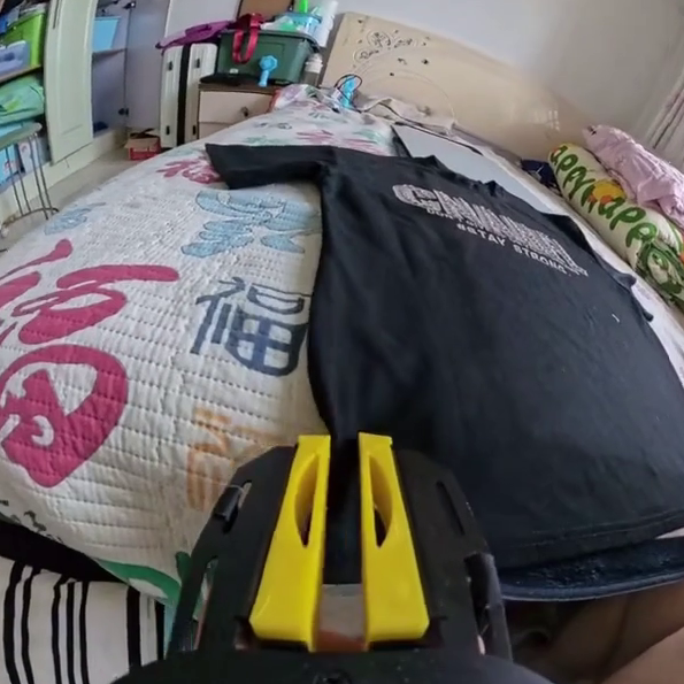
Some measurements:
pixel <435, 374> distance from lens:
8.8 inches
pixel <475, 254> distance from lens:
15.3 inches
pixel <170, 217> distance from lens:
12.5 inches
